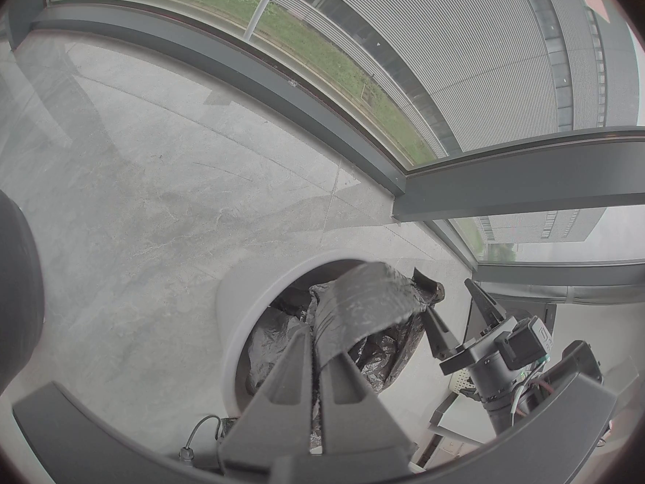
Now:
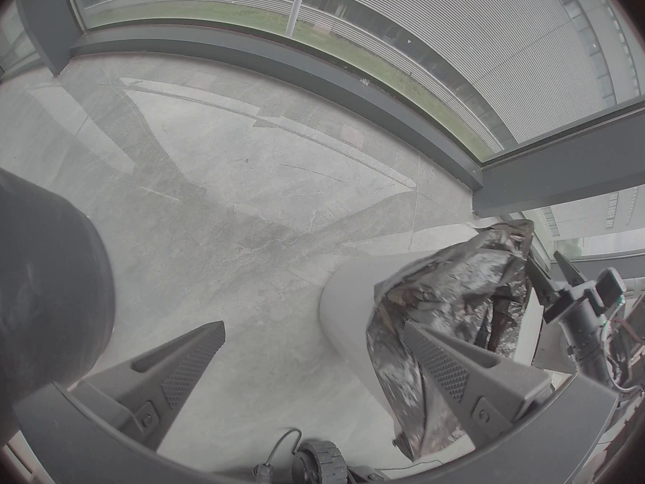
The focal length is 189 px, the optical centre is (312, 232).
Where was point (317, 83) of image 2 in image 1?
[243, 81]
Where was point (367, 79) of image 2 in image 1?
[296, 81]
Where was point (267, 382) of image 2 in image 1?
[179, 370]
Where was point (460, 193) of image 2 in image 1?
[381, 197]
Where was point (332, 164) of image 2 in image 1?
[245, 164]
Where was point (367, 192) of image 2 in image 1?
[278, 193]
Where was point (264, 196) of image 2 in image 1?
[173, 193]
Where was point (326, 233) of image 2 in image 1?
[231, 231]
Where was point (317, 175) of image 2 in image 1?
[227, 174]
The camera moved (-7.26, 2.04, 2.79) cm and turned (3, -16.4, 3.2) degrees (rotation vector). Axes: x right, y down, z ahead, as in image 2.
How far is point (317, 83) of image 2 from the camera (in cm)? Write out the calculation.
Same point in image 1: (243, 81)
Lens distortion: too large to triangulate
Estimated depth ≈ 32.9 cm
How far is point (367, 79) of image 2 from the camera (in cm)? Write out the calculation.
Same point in image 1: (296, 81)
Lens distortion: too large to triangulate
Estimated depth ≈ 34.7 cm
